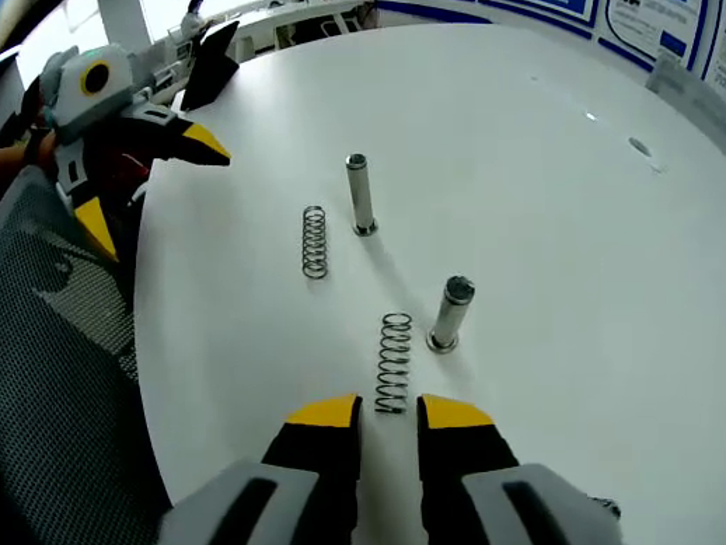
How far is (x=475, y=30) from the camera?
569 millimetres

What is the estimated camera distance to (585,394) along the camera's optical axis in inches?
4.78

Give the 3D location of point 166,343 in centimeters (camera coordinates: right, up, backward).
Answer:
(-13.7, -5.1, -16.9)

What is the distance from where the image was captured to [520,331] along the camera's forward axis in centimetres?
14.9

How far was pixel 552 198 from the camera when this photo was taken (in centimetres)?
20.1

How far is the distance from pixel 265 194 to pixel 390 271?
131 mm

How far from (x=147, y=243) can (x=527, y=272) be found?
0.315 metres

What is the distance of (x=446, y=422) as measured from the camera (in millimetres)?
84

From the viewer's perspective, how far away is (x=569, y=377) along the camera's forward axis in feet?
0.423

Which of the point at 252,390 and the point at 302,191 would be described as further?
the point at 302,191

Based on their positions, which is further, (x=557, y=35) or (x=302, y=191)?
(x=557, y=35)

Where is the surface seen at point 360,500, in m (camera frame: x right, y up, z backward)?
(-0.004, -0.111, -0.112)

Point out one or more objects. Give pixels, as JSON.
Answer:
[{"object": "mesh chair", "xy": [49, 373]}]

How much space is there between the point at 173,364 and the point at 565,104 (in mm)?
529

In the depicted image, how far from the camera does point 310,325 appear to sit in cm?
16.7

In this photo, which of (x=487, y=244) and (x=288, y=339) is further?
(x=487, y=244)

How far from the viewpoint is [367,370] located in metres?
0.150

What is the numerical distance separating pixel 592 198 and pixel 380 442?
0.254 meters
